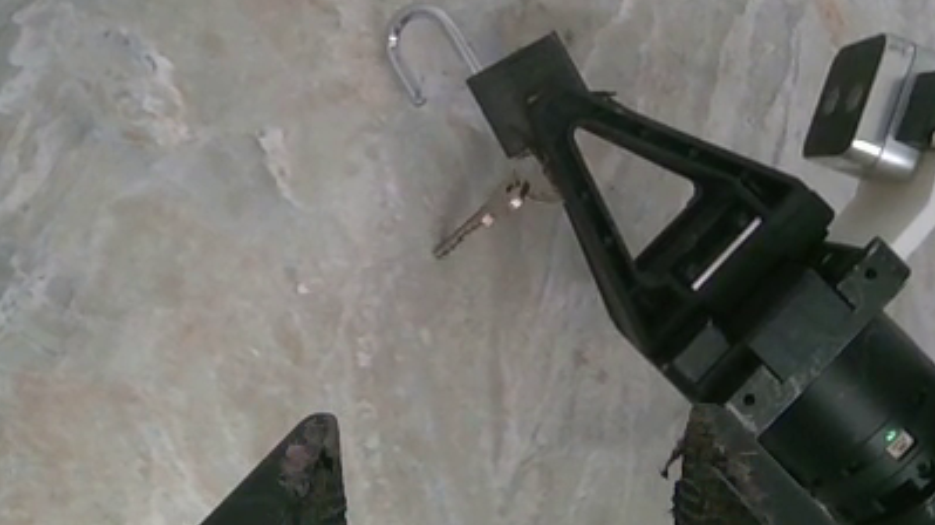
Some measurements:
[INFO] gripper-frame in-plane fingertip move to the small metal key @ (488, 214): Left 0.006 metres; down 0.088 metres.
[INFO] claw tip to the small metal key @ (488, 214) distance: 0.210 metres.
